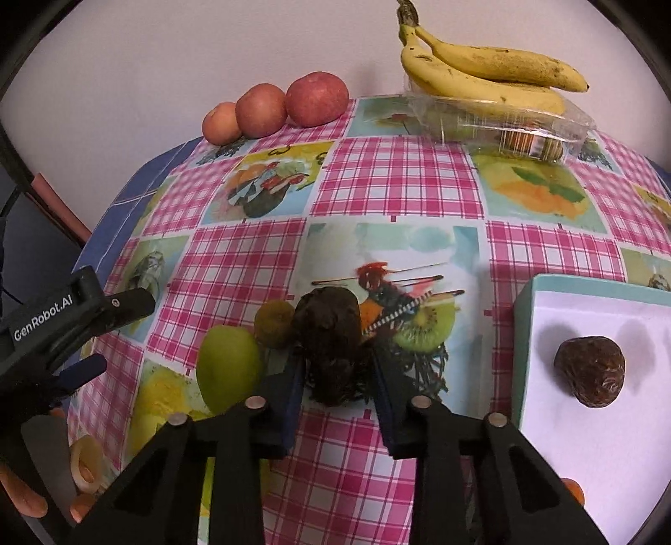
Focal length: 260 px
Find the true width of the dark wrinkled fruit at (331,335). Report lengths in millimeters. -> approximately 30 mm
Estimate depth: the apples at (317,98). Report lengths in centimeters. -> approximately 22.1 cm
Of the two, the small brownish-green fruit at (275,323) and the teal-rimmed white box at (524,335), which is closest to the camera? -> the teal-rimmed white box
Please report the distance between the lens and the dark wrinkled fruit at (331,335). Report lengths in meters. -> approximately 0.103 m
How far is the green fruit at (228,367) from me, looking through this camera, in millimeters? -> approximately 106 mm
